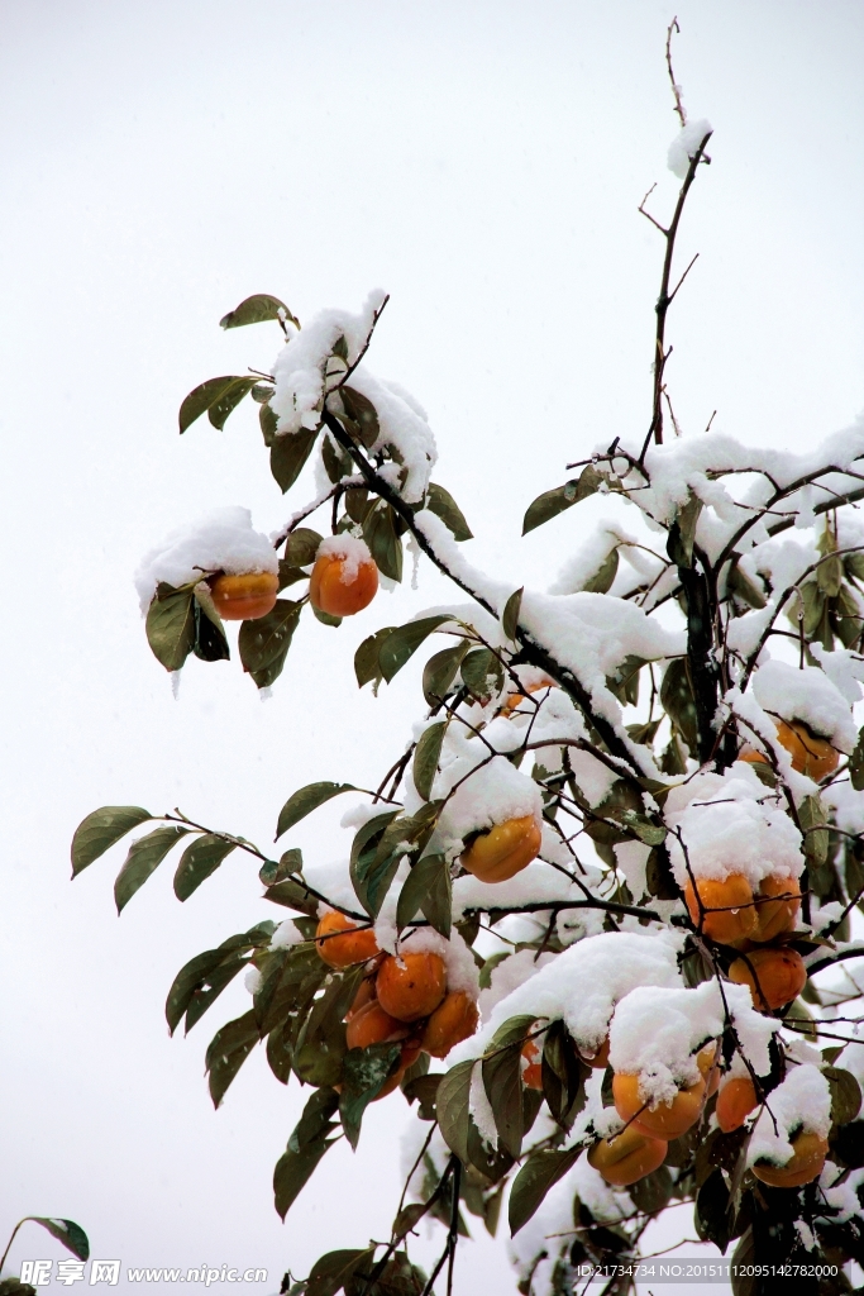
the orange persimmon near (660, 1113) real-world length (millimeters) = 61
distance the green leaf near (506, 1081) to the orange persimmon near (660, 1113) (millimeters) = 139
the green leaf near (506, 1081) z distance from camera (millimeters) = 1044
